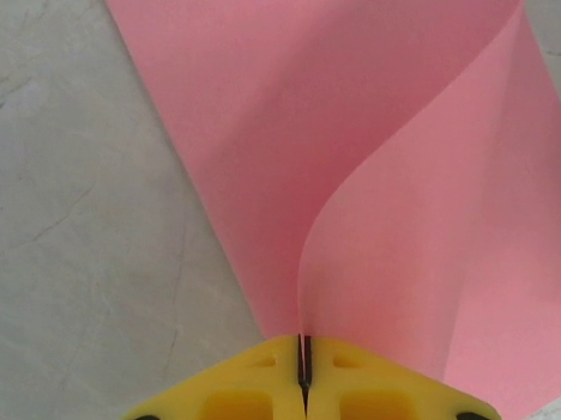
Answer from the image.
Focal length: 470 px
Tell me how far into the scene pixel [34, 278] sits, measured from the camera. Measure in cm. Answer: 10.5 cm or so.
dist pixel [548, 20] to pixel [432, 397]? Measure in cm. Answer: Around 10.2 cm, point to point.
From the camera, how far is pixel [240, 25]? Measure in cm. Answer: It's roughly 10.6 cm from the lens.
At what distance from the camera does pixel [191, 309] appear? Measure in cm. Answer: It's roughly 11.1 cm from the lens.
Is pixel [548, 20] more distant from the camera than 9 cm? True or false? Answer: true
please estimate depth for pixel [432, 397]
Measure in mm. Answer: The depth is 68 mm.
